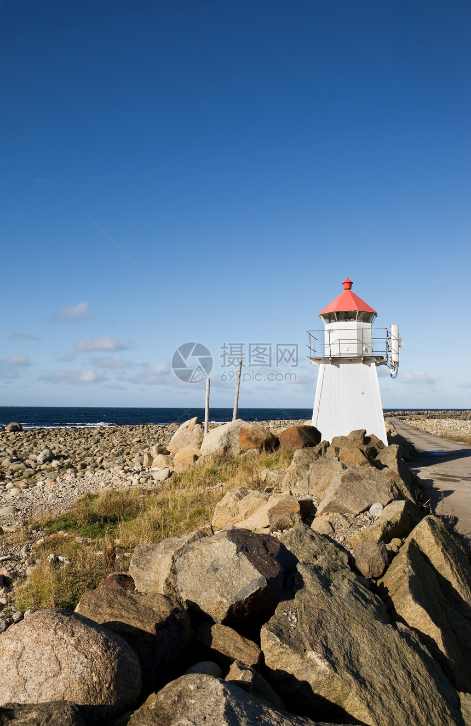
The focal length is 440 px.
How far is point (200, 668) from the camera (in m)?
3.381
